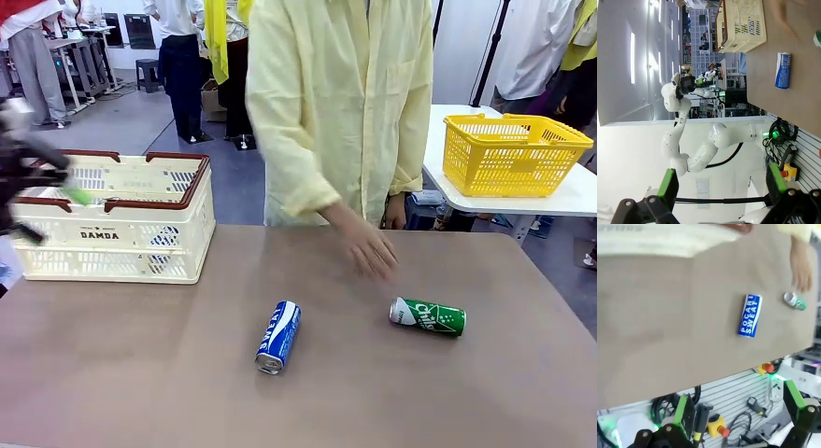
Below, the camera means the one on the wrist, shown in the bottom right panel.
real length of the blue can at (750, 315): 0.130 m
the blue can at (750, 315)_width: 0.050 m
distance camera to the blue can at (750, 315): 0.499 m
